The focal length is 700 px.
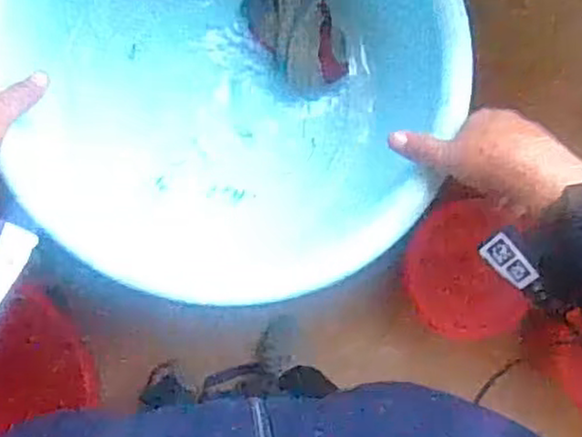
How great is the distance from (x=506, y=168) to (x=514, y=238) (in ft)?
0.155

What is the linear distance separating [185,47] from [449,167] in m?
0.282

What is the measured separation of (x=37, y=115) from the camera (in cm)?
61.8

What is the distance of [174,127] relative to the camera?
658 mm

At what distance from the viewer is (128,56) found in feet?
2.116

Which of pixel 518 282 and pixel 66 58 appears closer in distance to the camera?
pixel 518 282

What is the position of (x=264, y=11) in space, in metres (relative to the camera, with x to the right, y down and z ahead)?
(-0.025, -0.194, 0.654)

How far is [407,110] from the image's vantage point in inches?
25.02

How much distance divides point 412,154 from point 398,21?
0.148m

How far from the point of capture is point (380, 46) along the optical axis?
64.0 cm

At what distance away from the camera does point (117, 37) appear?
0.640 meters

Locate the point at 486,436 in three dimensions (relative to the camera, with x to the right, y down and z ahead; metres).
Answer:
(0.088, 0.098, 0.315)

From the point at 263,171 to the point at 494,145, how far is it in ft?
0.813

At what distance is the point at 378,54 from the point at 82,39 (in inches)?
10.56

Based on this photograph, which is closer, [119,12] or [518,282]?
[518,282]

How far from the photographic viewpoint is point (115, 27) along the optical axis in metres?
0.637

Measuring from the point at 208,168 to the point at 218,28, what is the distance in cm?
13.2

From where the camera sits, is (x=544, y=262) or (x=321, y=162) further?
(x=321, y=162)

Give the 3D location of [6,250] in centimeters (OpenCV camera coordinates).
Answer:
(-18.5, 2.0, 45.2)

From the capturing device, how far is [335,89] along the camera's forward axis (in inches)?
25.90

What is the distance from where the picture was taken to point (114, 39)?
63.9cm
